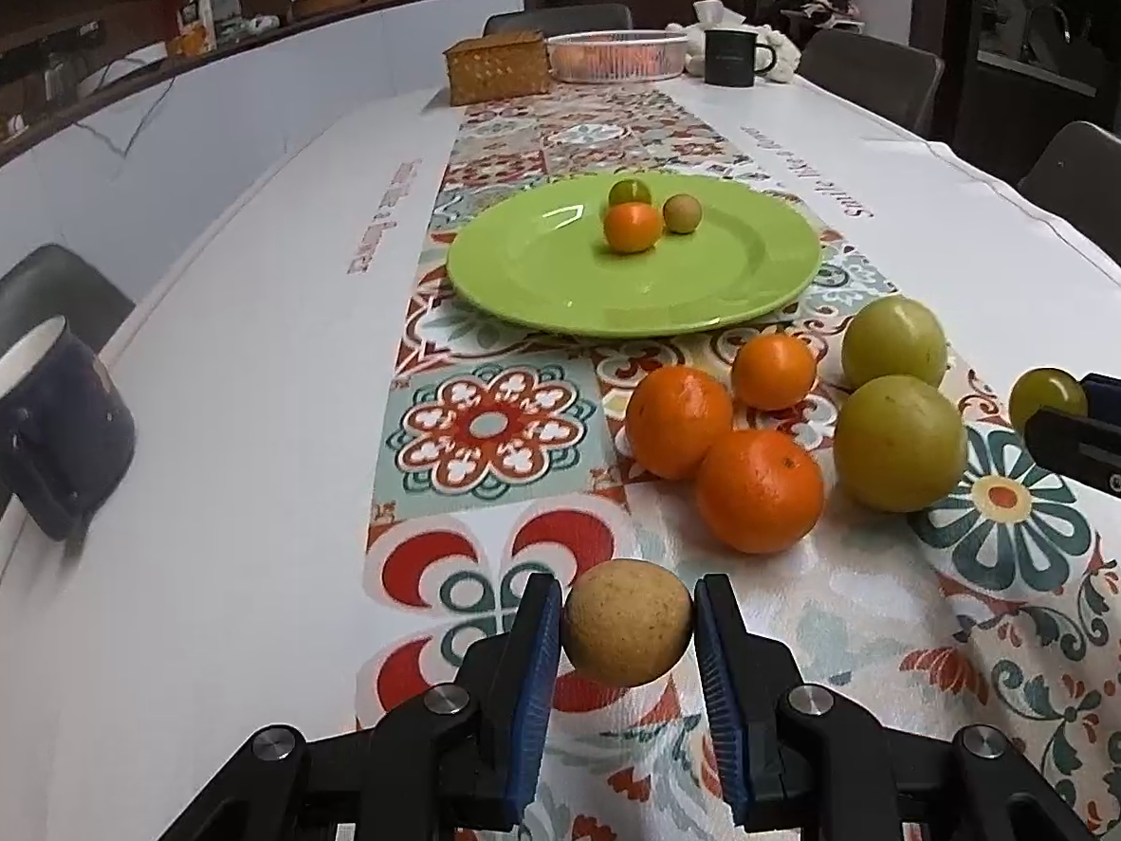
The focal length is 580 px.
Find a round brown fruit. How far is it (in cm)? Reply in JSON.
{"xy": [625, 630], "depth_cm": 10.6}
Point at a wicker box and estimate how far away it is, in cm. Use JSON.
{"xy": [499, 66], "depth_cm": 73.7}
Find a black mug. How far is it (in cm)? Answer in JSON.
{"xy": [730, 49], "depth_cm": 75.4}
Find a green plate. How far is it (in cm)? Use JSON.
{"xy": [536, 263], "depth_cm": 33.2}
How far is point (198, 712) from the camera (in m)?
0.147
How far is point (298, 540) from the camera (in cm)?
20.1
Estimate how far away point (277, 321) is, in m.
0.323
